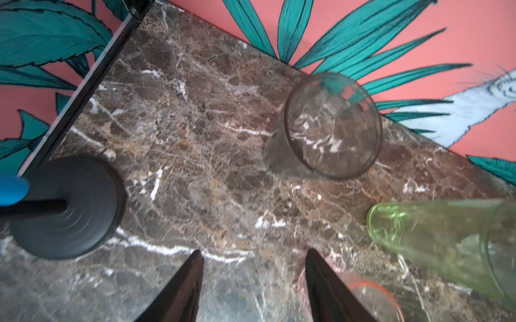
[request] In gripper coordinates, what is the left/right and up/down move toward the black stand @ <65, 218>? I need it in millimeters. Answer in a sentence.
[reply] You'd move 209 mm to the left and 64 mm down.
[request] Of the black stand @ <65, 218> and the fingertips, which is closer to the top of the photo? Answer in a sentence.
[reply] The black stand @ <65, 218> is closer to the top edge than the fingertips.
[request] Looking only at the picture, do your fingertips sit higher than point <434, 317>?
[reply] Yes.
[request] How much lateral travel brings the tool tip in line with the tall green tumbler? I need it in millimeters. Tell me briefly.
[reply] 195 mm to the right, approximately.
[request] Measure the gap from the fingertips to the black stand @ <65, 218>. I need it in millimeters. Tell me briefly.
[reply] Around 238 mm, I'd say.
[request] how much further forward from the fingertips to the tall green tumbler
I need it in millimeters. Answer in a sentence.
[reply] That'd be 57 mm.
